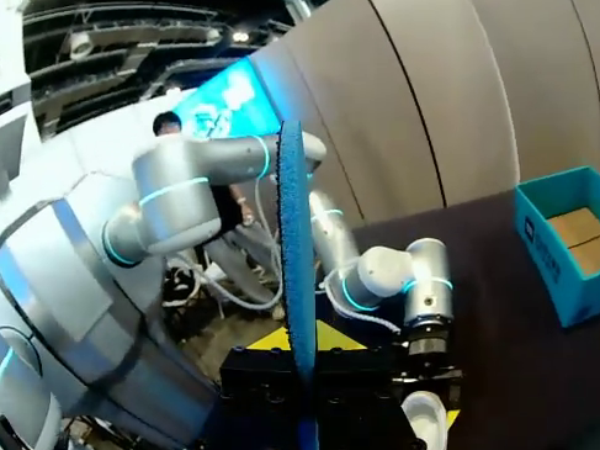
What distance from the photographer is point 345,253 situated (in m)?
0.550

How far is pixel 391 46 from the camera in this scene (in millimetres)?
1164

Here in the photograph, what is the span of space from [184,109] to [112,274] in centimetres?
194.2

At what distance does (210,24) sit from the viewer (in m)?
3.758

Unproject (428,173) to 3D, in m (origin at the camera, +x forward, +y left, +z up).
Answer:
(1.530, -0.838, 0.342)

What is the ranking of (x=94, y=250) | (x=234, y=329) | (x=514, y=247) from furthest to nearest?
(x=234, y=329) → (x=514, y=247) → (x=94, y=250)

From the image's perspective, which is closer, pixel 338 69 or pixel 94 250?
pixel 94 250

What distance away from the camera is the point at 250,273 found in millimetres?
1859

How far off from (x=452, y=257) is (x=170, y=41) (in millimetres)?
5551

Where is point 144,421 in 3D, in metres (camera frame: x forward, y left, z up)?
(0.473, 0.444, -0.549)

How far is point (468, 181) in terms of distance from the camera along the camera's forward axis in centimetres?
142.6

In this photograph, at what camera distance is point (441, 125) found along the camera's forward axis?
1.308m

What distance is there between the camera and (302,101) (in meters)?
1.877

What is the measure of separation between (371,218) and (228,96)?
1537 millimetres

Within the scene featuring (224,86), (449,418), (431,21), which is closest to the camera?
(449,418)

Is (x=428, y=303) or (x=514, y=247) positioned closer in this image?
(x=428, y=303)

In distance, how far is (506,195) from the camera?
682 mm

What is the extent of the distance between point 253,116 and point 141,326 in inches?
65.33

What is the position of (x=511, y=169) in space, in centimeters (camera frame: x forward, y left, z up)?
(127.5, -141.0, 37.6)

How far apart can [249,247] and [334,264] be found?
1219 millimetres

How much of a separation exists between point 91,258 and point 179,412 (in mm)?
511

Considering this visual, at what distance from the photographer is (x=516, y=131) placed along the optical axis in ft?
3.764

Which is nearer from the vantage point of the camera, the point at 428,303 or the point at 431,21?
the point at 428,303
